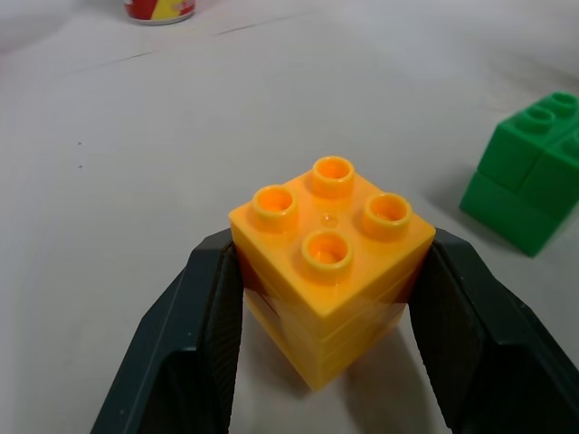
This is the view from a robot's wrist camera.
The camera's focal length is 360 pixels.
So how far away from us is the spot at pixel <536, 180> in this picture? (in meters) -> 0.109 m
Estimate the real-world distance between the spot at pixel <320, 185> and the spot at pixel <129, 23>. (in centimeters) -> 27.7 cm
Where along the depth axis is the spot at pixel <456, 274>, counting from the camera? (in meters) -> 0.072 m
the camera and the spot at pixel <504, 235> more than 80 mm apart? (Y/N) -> Y
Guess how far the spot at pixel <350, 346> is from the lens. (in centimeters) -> 8.6 cm
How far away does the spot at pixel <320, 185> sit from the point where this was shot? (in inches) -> 3.3 in
